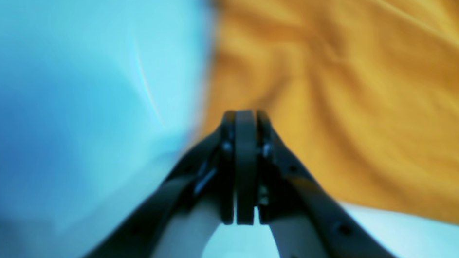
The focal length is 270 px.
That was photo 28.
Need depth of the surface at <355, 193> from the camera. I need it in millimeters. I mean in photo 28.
approximately 185 millimetres
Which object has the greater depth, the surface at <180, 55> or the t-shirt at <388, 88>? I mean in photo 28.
the t-shirt at <388, 88>
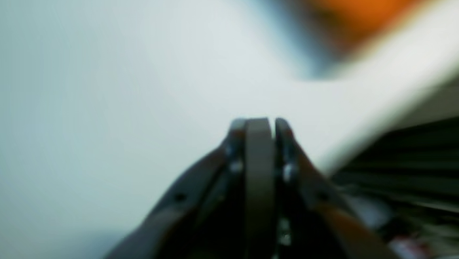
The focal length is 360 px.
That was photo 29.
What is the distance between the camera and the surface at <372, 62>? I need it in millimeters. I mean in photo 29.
approximately 212 millimetres
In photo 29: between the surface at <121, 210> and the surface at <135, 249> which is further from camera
the surface at <121, 210>
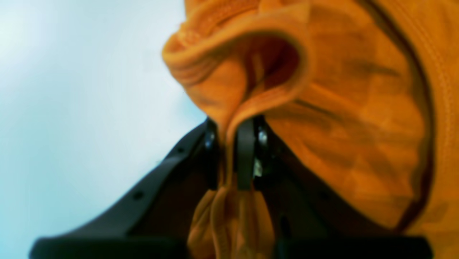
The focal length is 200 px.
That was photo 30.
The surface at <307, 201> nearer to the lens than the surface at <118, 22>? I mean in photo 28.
yes
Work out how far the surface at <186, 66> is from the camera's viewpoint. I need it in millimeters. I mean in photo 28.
approximately 172 millimetres
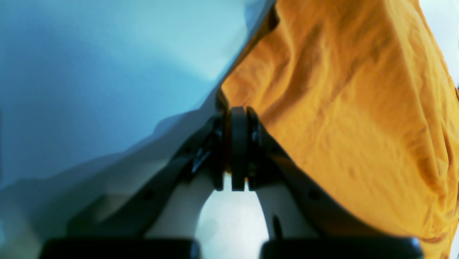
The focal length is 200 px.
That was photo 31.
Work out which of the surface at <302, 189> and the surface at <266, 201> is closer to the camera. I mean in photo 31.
the surface at <302, 189>
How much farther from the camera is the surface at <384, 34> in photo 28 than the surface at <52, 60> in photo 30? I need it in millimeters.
66 millimetres
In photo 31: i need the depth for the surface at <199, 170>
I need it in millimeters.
approximately 81 millimetres
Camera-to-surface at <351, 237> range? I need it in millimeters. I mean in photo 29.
approximately 69 millimetres
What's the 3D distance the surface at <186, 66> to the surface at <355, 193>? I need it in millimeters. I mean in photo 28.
approximately 147 millimetres
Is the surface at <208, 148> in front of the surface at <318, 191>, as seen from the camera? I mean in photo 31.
no
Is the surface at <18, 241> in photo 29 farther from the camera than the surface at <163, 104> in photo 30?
yes
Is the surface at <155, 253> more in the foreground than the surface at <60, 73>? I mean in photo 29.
yes
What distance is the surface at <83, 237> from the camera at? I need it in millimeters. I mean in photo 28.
approximately 146 millimetres
